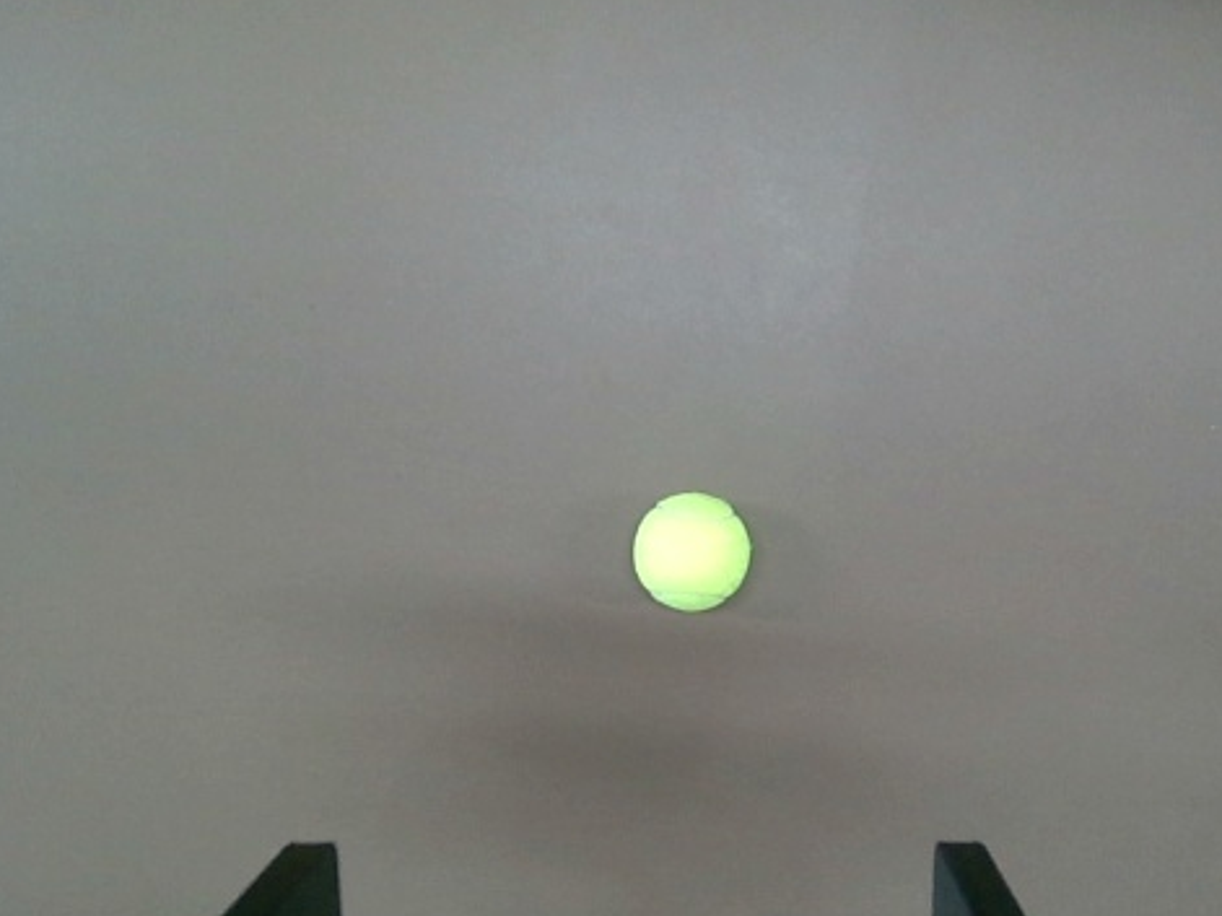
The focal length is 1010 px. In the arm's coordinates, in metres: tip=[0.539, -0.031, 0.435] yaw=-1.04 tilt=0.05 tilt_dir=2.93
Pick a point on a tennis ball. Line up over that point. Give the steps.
Tennis ball: pixel (691, 551)
Spot straight below the gripper: (708, 502)
Gap right in the picture ~ -0.009 m
Gap up in the picture ~ -0.025 m
Picture right, in the arm's axes = (cos(yaw), sin(yaw)) = (cos(-1.04), sin(-1.04)) = (0.506, -0.862)
Picture up, in the arm's axes = (-sin(yaw), cos(yaw)) = (0.862, 0.506)
Move = gap right * picture right + gap up * picture up = -0.009 * (0.506, -0.862) + (-0.025) * (0.862, 0.506) = (-0.026, -0.005) m
Target = tip + move = (0.539, -0.031) + (-0.026, -0.005) = (0.513, -0.036) m
Distance to move = sqrt((-0.026)**2 + (-0.005)**2) = 0.026 m
Lined up before moving (within 0.02 m)? 0.026 >= 0.02, so no
